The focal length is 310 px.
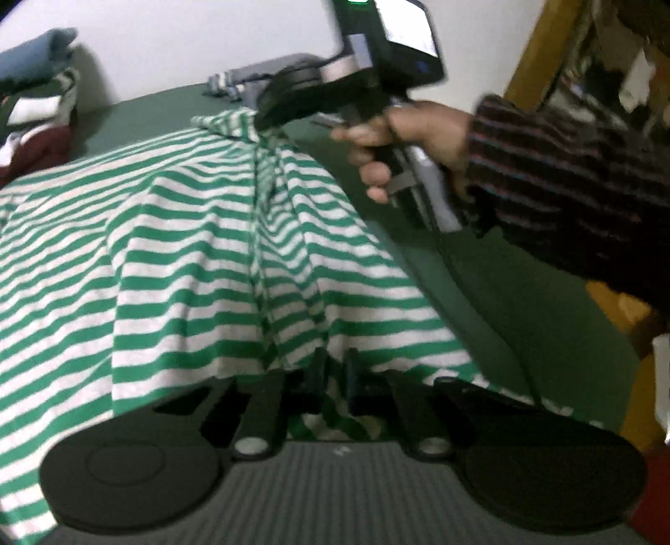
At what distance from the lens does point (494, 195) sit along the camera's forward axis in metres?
0.17

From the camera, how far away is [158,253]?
0.19 metres

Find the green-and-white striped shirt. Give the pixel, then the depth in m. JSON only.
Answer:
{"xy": [189, 260], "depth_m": 0.192}

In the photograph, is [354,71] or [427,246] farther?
[427,246]

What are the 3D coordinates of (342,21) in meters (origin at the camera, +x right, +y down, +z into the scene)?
(-0.001, -0.175, 0.160)

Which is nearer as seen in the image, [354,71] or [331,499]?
[331,499]

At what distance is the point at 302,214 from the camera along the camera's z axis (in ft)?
0.81

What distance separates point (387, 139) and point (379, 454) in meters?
0.19

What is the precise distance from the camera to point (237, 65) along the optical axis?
1.617 feet

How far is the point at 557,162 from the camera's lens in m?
0.14

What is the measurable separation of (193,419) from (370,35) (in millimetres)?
221

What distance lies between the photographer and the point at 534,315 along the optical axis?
0.27 metres

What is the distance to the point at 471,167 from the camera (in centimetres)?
17.3

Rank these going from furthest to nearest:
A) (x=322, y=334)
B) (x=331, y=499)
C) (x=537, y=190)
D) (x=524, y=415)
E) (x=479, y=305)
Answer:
(x=479, y=305) → (x=322, y=334) → (x=537, y=190) → (x=524, y=415) → (x=331, y=499)

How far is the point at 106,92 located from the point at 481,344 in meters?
0.67

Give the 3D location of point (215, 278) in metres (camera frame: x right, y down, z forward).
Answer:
(-0.085, -0.001, 0.193)

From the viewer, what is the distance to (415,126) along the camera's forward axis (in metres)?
0.18

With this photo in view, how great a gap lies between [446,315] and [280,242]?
0.474 ft
